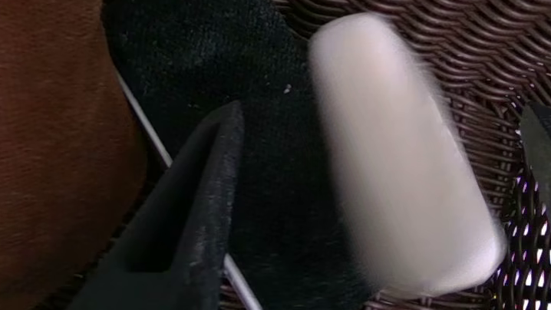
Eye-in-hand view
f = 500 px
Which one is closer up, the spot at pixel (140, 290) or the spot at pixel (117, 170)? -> The spot at pixel (140, 290).
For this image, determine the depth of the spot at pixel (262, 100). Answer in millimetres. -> 162 mm.
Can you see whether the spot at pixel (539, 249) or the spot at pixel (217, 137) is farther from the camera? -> The spot at pixel (539, 249).
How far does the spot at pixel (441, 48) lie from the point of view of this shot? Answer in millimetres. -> 195 mm.
